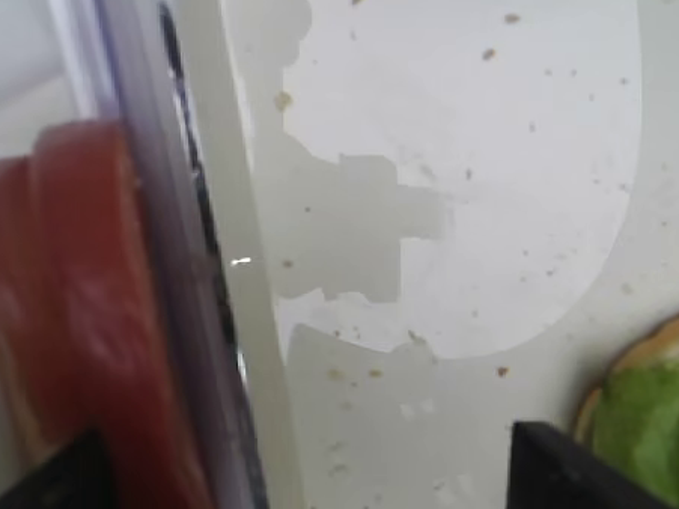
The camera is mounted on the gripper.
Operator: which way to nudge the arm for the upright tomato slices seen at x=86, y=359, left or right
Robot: The answer is left.
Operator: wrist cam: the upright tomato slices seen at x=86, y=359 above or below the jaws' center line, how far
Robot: Shift 0.024 m up to line up.
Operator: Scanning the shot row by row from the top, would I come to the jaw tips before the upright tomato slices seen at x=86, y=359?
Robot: No.
